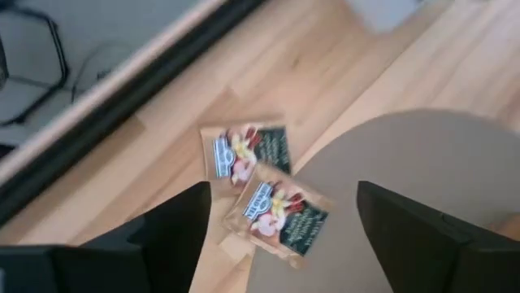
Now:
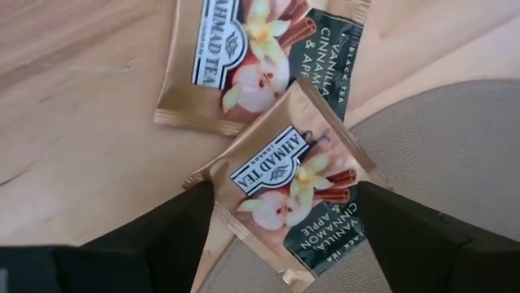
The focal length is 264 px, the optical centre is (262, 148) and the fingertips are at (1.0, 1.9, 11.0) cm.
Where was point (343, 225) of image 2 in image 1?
[306, 222]
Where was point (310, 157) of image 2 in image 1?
[275, 193]
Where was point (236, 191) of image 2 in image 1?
[247, 220]
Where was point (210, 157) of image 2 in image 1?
[231, 207]
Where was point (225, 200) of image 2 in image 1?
[243, 226]
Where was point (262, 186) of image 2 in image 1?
[258, 214]
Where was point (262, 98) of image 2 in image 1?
[247, 173]
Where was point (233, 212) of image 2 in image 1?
[249, 231]
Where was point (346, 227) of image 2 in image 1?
[308, 222]
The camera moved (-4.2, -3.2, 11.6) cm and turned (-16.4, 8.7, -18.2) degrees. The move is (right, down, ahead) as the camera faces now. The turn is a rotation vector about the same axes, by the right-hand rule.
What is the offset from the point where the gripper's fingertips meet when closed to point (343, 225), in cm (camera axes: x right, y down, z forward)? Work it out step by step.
In image 1: (306, 222)
Lens distortion: small
Without the rotation = (306, 222) rotated by (16.4, -8.7, 18.2) degrees = (253, 149)
Shift in x = 253 − 343 = -90 px
Pixels from centre = 253 − 262 = -9 px
Depth = (focal length × move right − pixels from centre × move ahead) ÷ shift = (264 × (-4.2) − (-9) × 11.6) ÷ (-90) = (-1108.8 − (-104.4)) ÷ (-90) = -1004.4 ÷ (-90) = 11.2 cm
Right of the camera = (x − centre x) × depth ÷ focal length = (343 − 262) × 11.2 ÷ 264 = 3.4 cm
Down from the camera = (y − centre y) × depth ÷ focal length = (225 − 148) × 11.2 ÷ 264 = 3.3 cm
From the fingertips = (right, down, depth) − fingertips = (3.4, 3.3, 11.2) − (1.0, 1.9, 11.0) = (2.4, 1.4, 0.2) cm
Between the fingers? maybe
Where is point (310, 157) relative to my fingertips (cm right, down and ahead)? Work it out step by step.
In image 1: (275, 193)
Lens distortion: small
Without the rotation = (275, 193) rotated by (16.4, -8.7, 18.2) degrees = (233, 113)
Shift in x = 233 − 310 = -77 px
Pixels from centre = 233 − 262 = -29 px
Depth = (focal length × move right − pixels from centre × move ahead) ÷ shift = (264 × (-4.2) − (-29) × 11.6) ÷ (-77) = (-1108.8 − (-336.4)) ÷ (-77) = -772.4 ÷ (-77) = 10.0 cm
Right of the camera = (x − centre x) × depth ÷ focal length = (310 − 262) × 10.0 ÷ 264 = 1.8 cm
Down from the camera = (y − centre y) × depth ÷ focal length = (157 − 148) × 10.0 ÷ 264 = 0.3 cm
From the fingertips = (right, down, depth) − fingertips = (1.8, 0.3, 10.0) − (1.0, 1.9, 11.0) = (0.8, -1.6, -1.0) cm
Between the fingers? maybe
